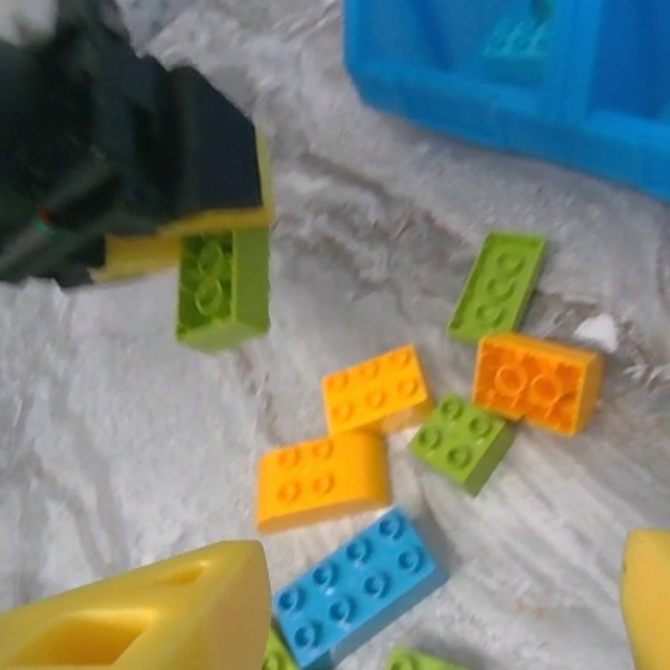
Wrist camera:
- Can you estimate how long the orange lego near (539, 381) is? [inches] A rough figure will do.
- approx. 2 inches
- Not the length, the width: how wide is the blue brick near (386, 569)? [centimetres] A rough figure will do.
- approx. 3 centimetres
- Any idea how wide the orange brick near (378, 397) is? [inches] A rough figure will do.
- approx. 2 inches
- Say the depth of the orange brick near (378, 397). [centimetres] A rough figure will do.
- approx. 31 centimetres
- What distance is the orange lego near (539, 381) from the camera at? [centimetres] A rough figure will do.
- approx. 28 centimetres
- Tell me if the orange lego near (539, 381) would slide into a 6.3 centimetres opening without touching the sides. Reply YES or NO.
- YES
